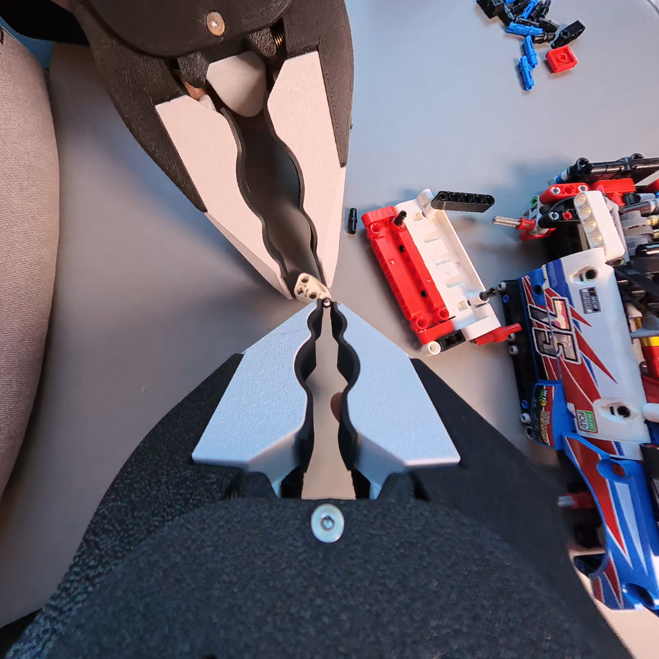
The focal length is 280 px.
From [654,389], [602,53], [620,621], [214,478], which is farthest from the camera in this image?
[602,53]

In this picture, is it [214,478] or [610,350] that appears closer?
[214,478]

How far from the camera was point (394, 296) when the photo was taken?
177mm

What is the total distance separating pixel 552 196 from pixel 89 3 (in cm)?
22.2

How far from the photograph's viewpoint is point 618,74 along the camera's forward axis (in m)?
0.203

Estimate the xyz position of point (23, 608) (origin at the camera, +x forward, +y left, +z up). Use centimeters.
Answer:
(14.8, 16.4, -14.9)

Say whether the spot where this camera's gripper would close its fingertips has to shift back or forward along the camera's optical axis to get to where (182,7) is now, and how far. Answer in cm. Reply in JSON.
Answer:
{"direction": "back", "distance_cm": 6.0}

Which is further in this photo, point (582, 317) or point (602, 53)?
point (602, 53)

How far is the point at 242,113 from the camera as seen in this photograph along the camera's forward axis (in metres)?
0.137

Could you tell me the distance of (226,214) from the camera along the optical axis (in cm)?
13.1

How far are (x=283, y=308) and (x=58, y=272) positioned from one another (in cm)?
14.8

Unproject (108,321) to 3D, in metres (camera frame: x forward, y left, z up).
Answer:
(0.173, 0.139, 0.005)

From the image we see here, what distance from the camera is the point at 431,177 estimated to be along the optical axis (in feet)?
0.623

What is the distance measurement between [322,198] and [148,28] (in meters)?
0.080

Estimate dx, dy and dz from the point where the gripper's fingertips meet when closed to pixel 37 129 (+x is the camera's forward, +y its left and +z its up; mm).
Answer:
(20, 182, 111)

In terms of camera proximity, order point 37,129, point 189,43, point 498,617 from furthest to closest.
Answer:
1. point 37,129
2. point 189,43
3. point 498,617

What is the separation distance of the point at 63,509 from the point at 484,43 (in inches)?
16.36

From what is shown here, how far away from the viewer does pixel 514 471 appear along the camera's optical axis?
0.202ft

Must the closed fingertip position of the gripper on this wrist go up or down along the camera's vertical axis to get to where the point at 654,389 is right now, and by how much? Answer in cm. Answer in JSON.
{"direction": "down", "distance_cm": 4.1}

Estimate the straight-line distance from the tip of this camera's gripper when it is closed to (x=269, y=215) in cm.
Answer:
8.0

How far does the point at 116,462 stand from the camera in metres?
0.160

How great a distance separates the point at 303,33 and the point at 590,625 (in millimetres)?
174

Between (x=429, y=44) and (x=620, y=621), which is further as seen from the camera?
(x=429, y=44)

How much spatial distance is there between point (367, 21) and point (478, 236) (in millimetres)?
186

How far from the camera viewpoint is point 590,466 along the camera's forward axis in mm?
126

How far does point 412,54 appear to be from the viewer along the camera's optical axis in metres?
0.204

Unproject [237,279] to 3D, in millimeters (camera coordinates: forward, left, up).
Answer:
(178, 59, 32)
